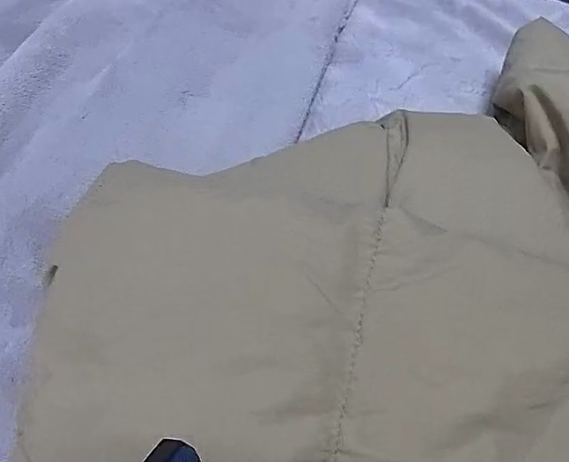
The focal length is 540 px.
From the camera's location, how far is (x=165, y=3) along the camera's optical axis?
29.5cm

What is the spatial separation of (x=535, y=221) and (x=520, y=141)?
0.06m

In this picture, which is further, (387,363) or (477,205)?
(477,205)

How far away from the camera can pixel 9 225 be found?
21.0 cm

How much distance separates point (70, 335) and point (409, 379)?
105mm

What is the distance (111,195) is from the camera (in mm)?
179

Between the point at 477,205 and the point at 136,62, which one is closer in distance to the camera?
the point at 477,205

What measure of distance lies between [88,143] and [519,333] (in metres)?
0.20

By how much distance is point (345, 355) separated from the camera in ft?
0.51

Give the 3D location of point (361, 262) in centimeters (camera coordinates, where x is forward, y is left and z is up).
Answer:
(17.0, -2.4, -1.0)

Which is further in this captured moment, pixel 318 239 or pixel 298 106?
pixel 298 106

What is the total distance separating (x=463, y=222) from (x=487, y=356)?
54 mm

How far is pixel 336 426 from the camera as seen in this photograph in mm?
145

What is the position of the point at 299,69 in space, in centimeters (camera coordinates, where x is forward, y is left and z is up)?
(27.6, -0.5, 8.4)

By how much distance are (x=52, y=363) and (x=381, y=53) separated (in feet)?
0.76

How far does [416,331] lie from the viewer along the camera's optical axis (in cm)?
16.0

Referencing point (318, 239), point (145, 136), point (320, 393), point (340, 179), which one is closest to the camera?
point (320, 393)

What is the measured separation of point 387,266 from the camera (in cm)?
17.0

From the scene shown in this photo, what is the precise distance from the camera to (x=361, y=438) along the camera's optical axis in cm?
14.4

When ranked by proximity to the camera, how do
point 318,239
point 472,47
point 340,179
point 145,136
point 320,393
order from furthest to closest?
point 472,47 → point 145,136 → point 340,179 → point 318,239 → point 320,393

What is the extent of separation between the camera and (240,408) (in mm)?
145

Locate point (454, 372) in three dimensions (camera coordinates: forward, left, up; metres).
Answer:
(0.154, -0.050, -0.043)

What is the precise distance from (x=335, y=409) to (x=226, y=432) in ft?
0.10
